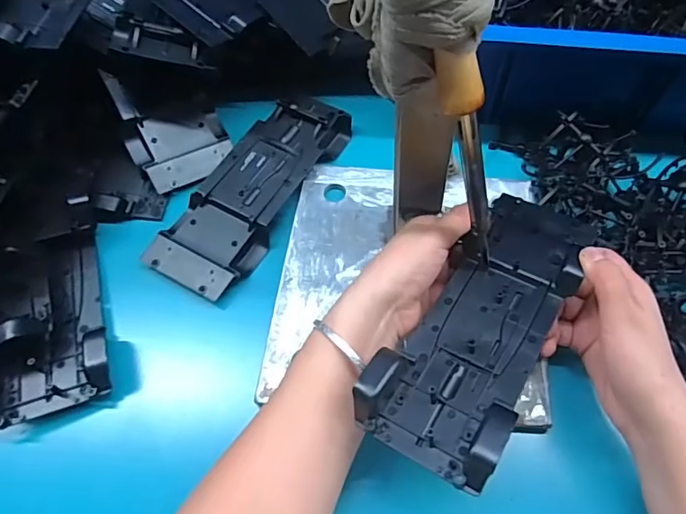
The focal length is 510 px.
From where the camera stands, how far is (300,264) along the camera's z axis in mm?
394

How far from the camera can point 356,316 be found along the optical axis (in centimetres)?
29.3

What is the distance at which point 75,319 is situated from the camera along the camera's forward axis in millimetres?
385

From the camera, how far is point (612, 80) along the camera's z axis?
39.1 cm

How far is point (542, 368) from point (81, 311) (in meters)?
0.33

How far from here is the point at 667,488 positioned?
0.27 m

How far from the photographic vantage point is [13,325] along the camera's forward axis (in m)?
0.35

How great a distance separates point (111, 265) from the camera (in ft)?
1.35

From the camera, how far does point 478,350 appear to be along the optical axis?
28.8 cm

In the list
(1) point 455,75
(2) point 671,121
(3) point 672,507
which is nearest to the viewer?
(1) point 455,75

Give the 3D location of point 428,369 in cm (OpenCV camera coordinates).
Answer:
(4.9, 6.1, 28.5)

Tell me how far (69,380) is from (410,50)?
304 millimetres

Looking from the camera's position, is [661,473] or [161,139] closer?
[661,473]

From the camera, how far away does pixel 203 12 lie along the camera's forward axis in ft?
1.28

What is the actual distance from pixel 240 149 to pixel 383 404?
0.824 feet

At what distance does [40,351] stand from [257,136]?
0.22 m

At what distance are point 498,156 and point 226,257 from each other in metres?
0.24

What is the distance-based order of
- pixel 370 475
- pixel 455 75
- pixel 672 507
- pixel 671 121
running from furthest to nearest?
pixel 671 121 → pixel 370 475 → pixel 672 507 → pixel 455 75

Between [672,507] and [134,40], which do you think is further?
[134,40]

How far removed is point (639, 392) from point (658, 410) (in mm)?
12

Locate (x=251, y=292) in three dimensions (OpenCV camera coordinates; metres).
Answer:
(-0.068, 0.025, 0.412)

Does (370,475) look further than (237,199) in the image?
No

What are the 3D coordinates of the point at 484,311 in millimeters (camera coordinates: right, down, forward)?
(88, 31, 303)
